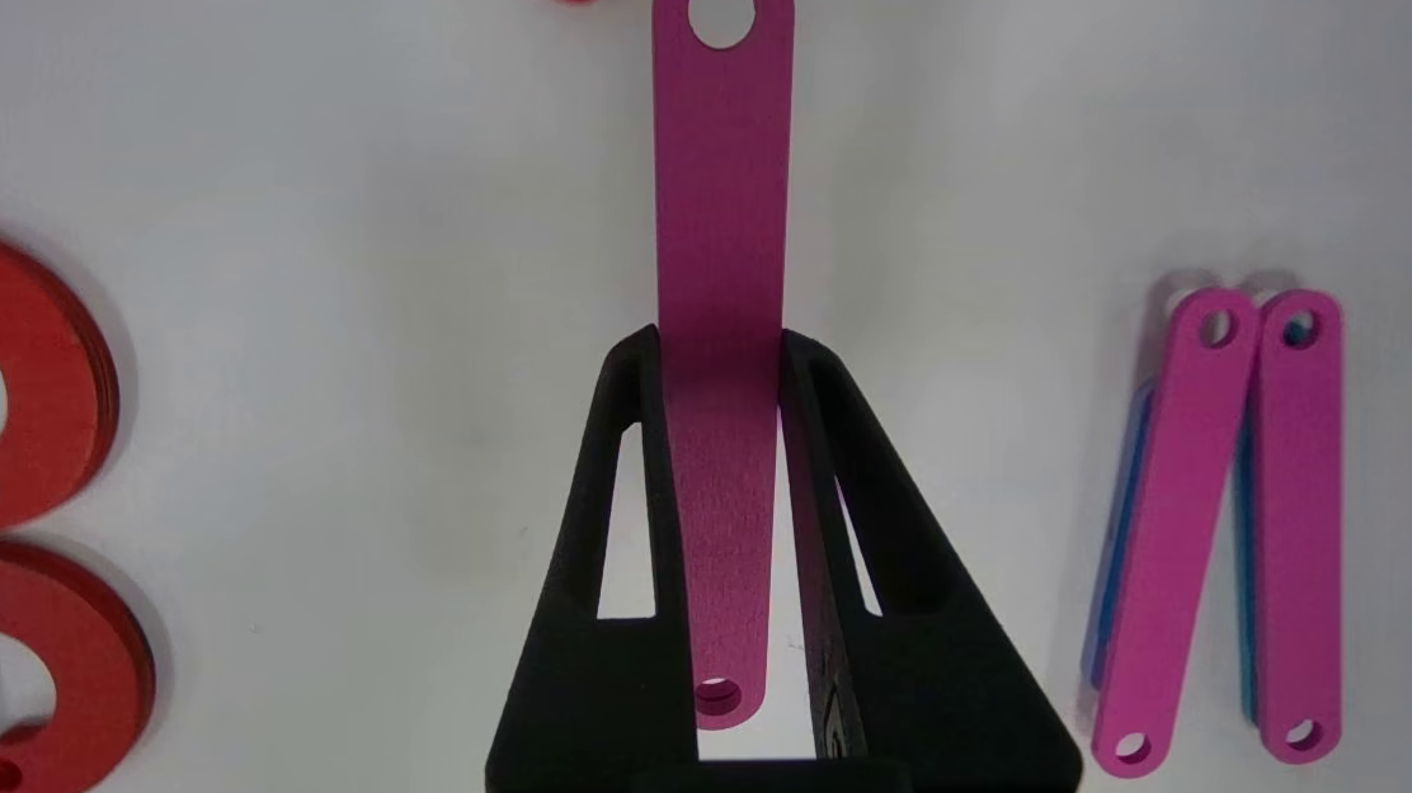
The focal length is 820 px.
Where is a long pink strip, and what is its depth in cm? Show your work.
Location: (1300, 363)
Edge pixels: (1254, 527), (1339, 527)
Apparent size = 1339 - 1254 = 85 px
Real size ~ 2.1 cm
Distance from the camera = focal length * real size / apparent size = 820 * 2.1 / 85 = 20.3 cm
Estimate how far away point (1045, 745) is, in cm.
6.9
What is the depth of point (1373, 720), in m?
0.227
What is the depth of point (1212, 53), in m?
0.184
